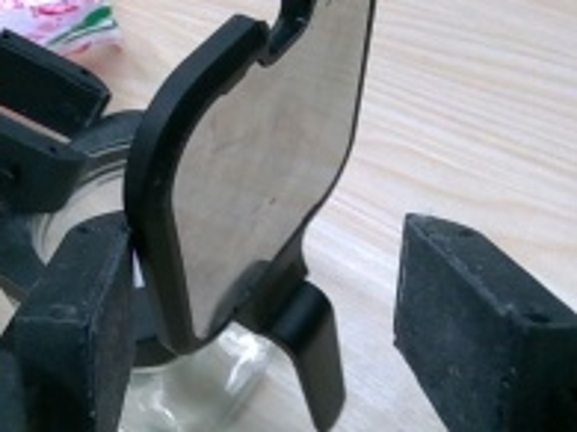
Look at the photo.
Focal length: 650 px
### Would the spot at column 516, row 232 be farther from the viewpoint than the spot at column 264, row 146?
Yes.

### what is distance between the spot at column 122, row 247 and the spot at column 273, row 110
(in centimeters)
About 3 centimetres.

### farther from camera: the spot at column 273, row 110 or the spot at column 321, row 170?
The spot at column 321, row 170.

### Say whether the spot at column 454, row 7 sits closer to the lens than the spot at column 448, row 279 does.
No.

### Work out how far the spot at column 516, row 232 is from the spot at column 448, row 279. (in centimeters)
About 20 centimetres.

